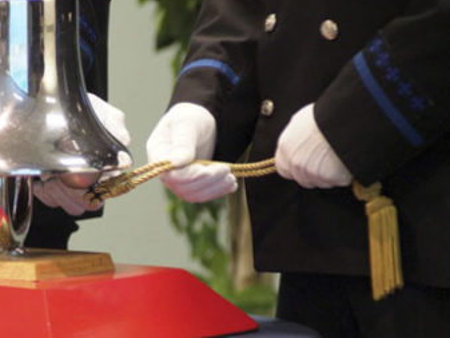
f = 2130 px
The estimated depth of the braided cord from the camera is 2.68 metres.
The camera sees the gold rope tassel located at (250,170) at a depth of 2.71 metres.
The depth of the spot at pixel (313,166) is 2.67 metres.
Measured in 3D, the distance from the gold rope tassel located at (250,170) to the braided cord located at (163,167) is 0.12 metres.
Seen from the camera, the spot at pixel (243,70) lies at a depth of 2.90 metres.
